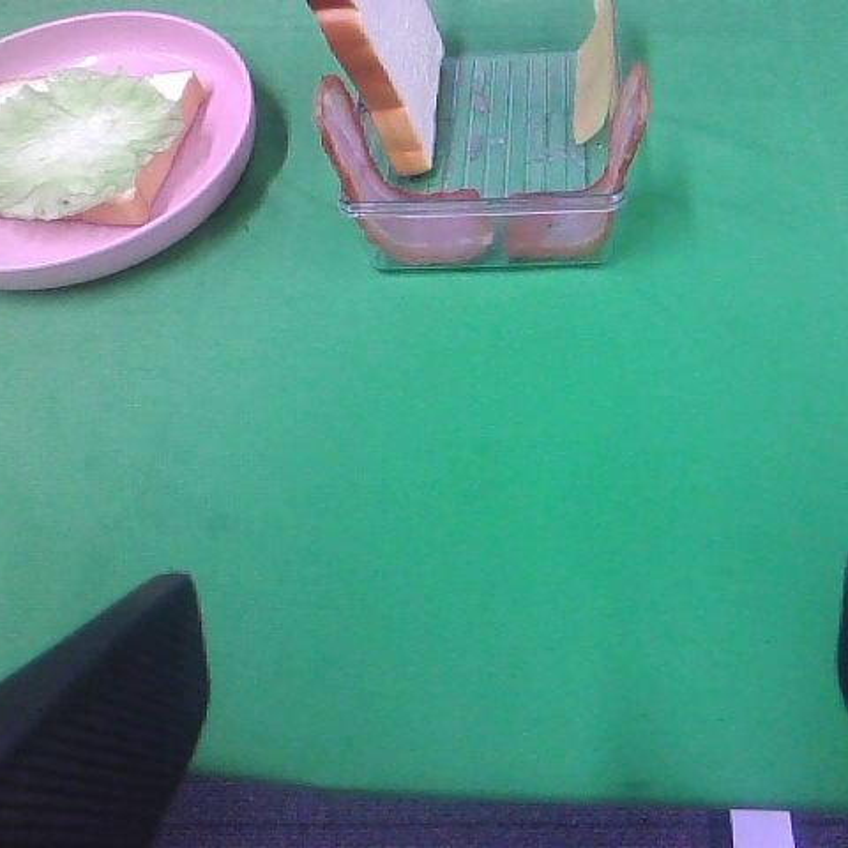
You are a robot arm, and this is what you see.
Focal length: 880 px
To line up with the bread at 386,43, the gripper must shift left.
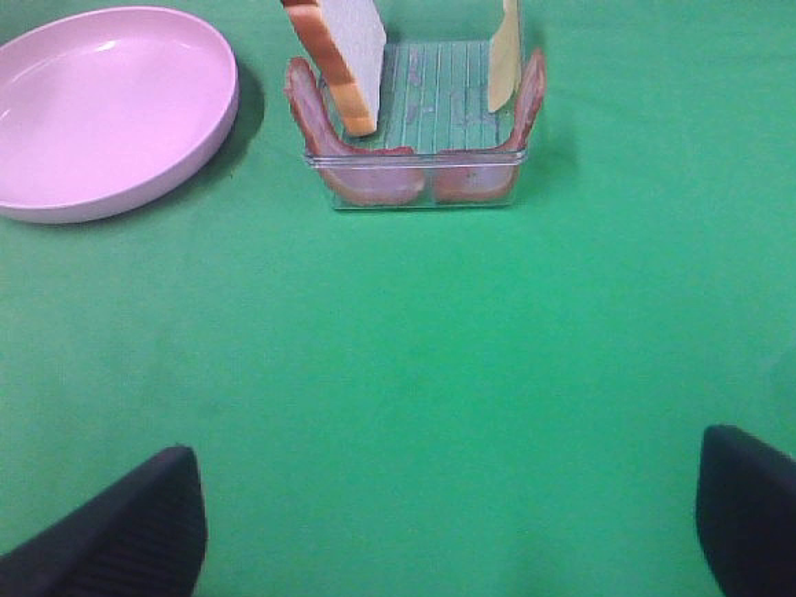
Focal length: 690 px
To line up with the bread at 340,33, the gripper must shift left.
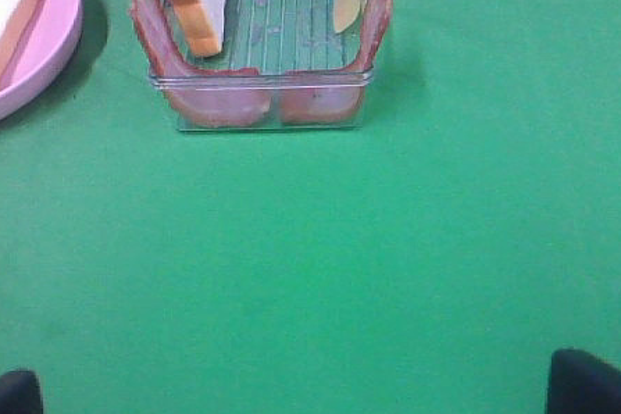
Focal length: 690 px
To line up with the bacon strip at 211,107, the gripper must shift left.
